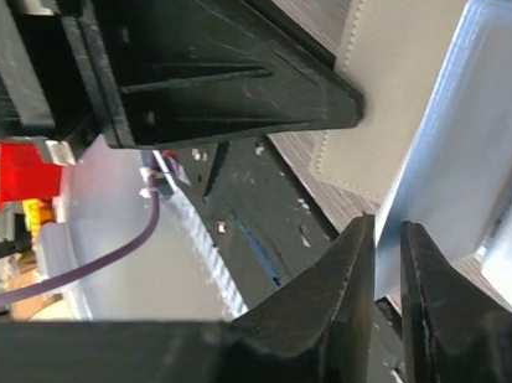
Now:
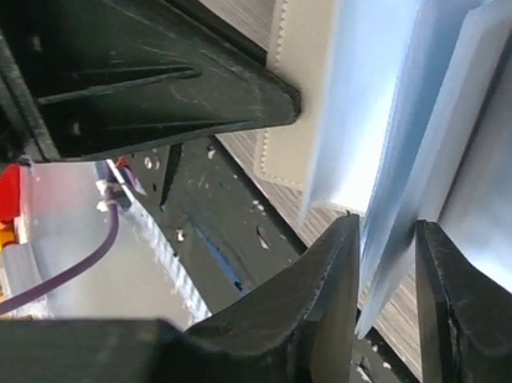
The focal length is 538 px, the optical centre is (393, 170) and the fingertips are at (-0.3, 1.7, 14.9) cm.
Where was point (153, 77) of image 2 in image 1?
[227, 74]
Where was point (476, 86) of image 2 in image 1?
out of view
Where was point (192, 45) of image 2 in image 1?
[268, 46]
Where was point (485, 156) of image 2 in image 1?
out of view
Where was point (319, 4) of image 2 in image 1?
[393, 14]
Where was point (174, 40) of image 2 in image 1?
[252, 40]
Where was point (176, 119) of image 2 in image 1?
[244, 115]
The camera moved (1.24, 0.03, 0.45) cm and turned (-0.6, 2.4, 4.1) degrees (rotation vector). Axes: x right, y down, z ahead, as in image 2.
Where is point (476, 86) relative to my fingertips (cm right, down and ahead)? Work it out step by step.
Match in image 1: out of view, so can't triangulate
Estimated depth ≈ 15.0 cm
Right of the camera = (x - centre x) * depth / focal length = (476 - 393) * 15.0 / 538 = 2.3 cm
Down from the camera = (y - centre y) * depth / focal length = (86 - 170) * 15.0 / 538 = -2.3 cm
Offset = (right, down, depth) - fingertips = (2.3, -2.3, 15.0) - (-0.3, 1.7, 14.9) = (2.6, -4.0, 0.1) cm
Between the fingers? no
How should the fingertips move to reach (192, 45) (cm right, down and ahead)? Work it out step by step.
Match in image 1: (268, 46)
Lens distortion: small
With the camera's turn undone = (268, 46) rotated by (0.6, -2.4, -4.1) degrees = (235, 49)
Disparity in x = 235 - 192 = 43 px
Pixels from centre = 235 - 393 = -158 px
Depth = (focal length * move right - pixels from centre * move ahead) / disparity = (538 * 1.24 - (-158) * 0.45) / 43 = (667.12 - (-71.1)) / 43 = 738.22 / 43 = 17.2 cm
Right of the camera = (x - centre x) * depth / focal length = (192 - 393) * 17.2 / 538 = -6.4 cm
Down from the camera = (y - centre y) * depth / focal length = (45 - 170) * 17.2 / 538 = -4.0 cm
Offset = (right, down, depth) - fingertips = (-6.4, -4.0, 17.2) - (-0.3, 1.7, 14.9) = (-6.1, -5.7, 2.3) cm
Between the fingers? no
